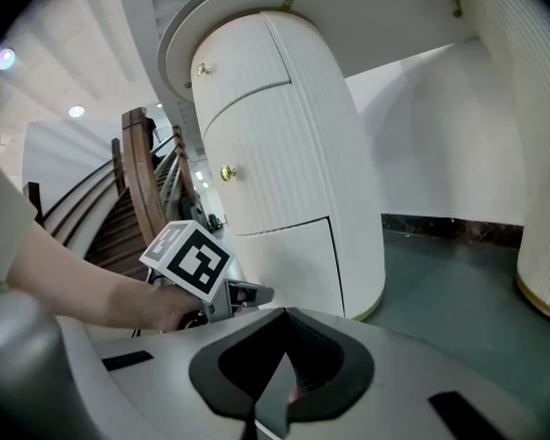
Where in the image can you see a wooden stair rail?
(147, 173)

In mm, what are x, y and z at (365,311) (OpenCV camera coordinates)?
(210, 213, 279)

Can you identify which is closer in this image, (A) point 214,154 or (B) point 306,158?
(B) point 306,158

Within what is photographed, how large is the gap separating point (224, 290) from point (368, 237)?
0.883ft

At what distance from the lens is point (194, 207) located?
277.7 centimetres

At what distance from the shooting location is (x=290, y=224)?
0.791ft

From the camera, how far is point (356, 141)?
0.790 ft

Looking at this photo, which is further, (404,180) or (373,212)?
(404,180)

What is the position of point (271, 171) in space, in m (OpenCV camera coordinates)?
(-0.006, -0.074, 0.230)

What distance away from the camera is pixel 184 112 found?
2.732m

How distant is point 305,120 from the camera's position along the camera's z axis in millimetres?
207

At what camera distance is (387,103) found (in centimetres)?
50.1

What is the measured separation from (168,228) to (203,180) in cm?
423.1

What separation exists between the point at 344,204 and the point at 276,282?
0.187 metres

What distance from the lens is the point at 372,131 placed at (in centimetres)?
63.7

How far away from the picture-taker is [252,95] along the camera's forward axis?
20.7 cm

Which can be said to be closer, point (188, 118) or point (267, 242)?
point (267, 242)

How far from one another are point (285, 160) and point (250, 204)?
0.304 ft
